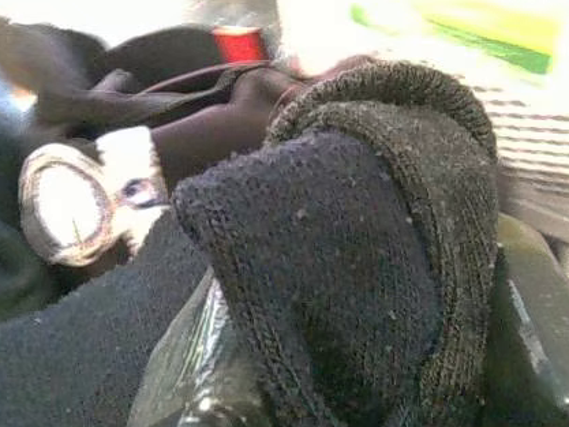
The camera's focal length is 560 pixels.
* **nearest to cam (the point at x=115, y=55|the point at x=30, y=193):** point at x=30, y=193
* **measured depth of the point at x=122, y=352 (centimetres):** 11
* **Euclidean distance the point at x=120, y=127 to the point at x=557, y=195 (centimetres):** 20
* **farther from camera (the point at x=557, y=195 vs the point at x=120, y=127):** point at x=557, y=195
* **which farther the point at x=519, y=72 vs the point at x=442, y=77:** point at x=519, y=72
* **distance between the point at x=115, y=55 and the point at x=519, y=72 (centimetres):** 17
